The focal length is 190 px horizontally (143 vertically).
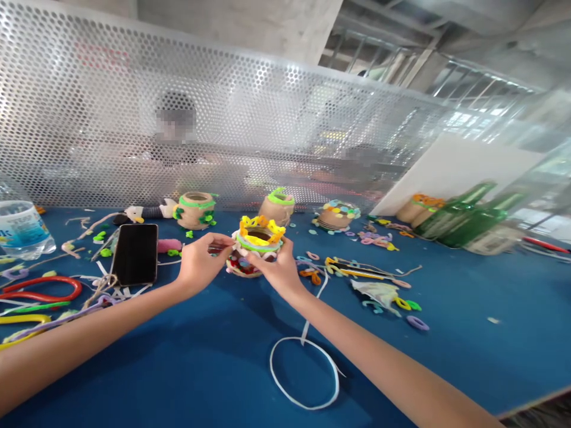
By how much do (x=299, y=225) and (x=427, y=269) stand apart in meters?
0.35

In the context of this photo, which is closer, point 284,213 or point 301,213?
point 284,213

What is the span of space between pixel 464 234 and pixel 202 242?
2.965ft

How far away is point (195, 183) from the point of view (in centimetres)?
63.8

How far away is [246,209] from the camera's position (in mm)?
698

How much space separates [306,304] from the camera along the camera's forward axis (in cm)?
28.4

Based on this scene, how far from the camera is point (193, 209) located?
0.41 m

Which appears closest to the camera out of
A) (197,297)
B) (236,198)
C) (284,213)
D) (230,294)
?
(197,297)

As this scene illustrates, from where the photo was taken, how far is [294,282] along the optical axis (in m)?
0.29

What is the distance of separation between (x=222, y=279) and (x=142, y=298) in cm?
16.9

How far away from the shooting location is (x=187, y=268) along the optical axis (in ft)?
0.78

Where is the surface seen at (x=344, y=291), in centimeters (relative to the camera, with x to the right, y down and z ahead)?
(11.3, 21.1, 43.8)

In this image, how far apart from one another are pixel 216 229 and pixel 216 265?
0.29 metres

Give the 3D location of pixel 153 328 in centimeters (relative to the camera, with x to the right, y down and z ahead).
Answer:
(-17.8, 21.3, 21.7)

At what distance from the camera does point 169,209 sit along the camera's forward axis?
1.505 ft

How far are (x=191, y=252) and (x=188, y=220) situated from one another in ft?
0.72

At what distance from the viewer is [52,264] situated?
23.0cm

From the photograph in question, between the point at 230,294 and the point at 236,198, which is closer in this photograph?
the point at 230,294

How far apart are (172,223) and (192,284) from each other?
30.5 centimetres

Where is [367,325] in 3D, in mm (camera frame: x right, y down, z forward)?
(135, 257, 384)

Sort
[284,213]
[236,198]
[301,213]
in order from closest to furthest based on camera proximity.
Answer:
[284,213]
[236,198]
[301,213]

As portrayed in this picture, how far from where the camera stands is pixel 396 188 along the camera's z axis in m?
0.92

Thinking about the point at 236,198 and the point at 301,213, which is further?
the point at 301,213
